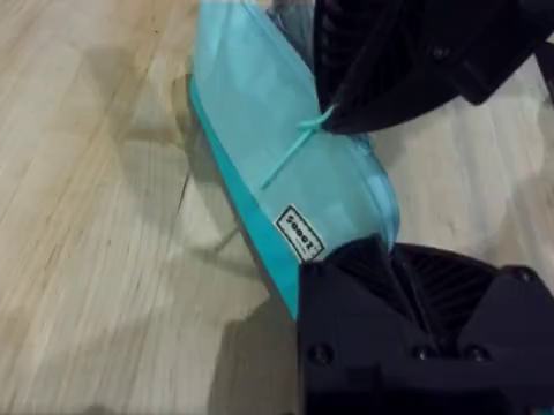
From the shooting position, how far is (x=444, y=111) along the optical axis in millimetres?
408

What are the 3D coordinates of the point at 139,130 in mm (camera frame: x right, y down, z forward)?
(-96, -53, 297)

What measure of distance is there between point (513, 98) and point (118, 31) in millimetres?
402

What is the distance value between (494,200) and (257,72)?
0.845 ft

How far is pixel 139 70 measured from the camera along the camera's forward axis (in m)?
0.325

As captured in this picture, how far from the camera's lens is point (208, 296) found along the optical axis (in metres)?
0.252

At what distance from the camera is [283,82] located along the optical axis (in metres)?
0.211

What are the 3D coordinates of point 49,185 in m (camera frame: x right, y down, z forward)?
(-0.138, -0.014, 0.261)

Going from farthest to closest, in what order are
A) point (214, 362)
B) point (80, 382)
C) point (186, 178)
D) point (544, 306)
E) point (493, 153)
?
1. point (493, 153)
2. point (186, 178)
3. point (214, 362)
4. point (80, 382)
5. point (544, 306)

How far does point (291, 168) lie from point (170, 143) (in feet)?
0.409

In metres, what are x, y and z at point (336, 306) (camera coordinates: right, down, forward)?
(0.020, 0.033, 0.138)

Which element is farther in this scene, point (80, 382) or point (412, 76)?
point (80, 382)

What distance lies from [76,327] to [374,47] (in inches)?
7.88

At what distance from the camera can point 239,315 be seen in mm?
252

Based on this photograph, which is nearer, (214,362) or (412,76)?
(412,76)

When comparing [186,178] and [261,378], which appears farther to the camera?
[186,178]

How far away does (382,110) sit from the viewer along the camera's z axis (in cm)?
16.0

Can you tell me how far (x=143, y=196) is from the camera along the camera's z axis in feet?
0.898

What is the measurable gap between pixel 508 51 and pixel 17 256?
0.250 m

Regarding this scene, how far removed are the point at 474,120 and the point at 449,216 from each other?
0.436ft

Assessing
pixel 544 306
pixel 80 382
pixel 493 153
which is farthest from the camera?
pixel 493 153

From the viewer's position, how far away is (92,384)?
0.215m

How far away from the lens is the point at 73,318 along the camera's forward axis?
0.227 m
